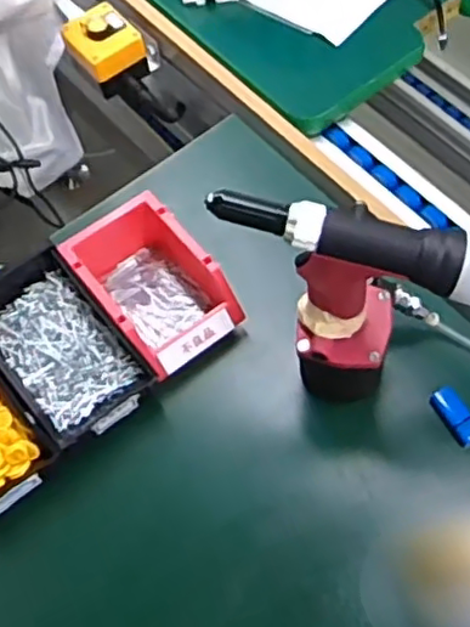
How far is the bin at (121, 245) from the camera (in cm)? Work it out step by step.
Opposite edges: (102, 216), (205, 351)
Physical size ≈ 16.7 cm
Size in the image = √((205 - 102)² + (351 - 216)²) = 170 px
Focal length ≈ 730 px
Distance from the camera = focal length × physical size / size in the image = 730 × 16.7 / 170 = 71.7 cm
